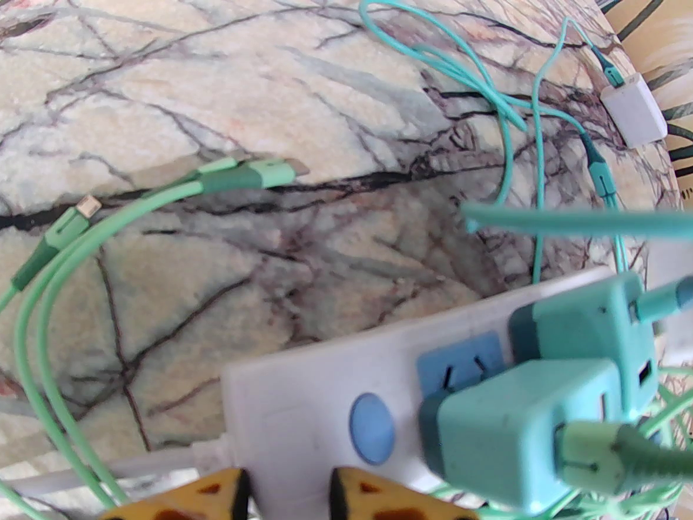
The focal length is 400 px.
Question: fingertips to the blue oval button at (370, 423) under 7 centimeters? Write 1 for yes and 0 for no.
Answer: 1

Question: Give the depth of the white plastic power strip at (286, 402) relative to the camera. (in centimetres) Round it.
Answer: 9 centimeters

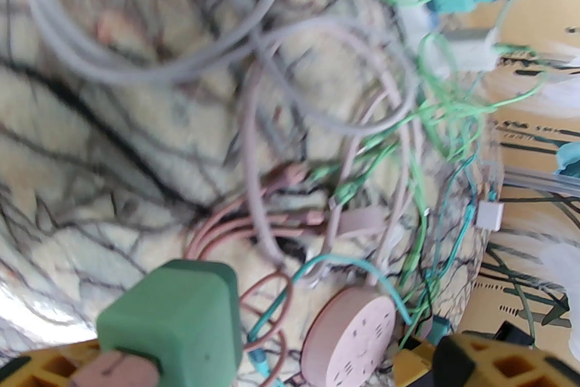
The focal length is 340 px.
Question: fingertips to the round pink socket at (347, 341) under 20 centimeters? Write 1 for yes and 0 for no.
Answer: 1

